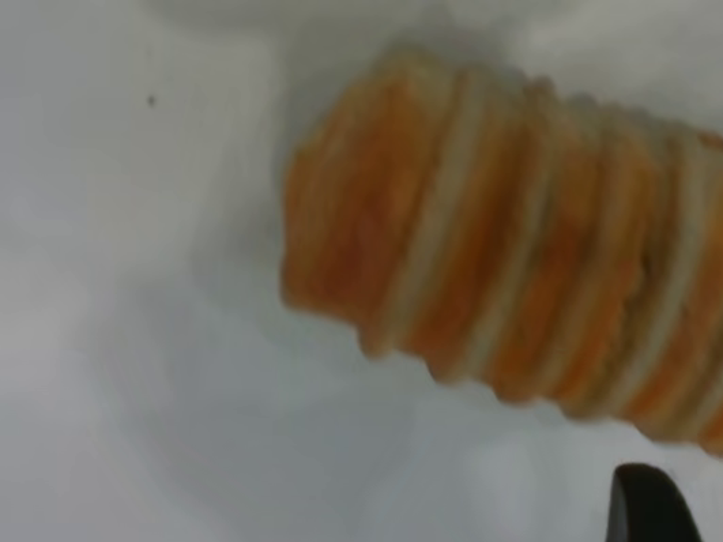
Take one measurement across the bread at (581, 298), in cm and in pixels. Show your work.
Physical size ≈ 7.0 cm
Endpoints: (550, 400), (639, 110)
Size in the image = √((639 − 550)² + (400 − 110)²) = 303 px
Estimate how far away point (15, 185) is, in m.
0.186
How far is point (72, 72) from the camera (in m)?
0.180
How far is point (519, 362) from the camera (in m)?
0.169
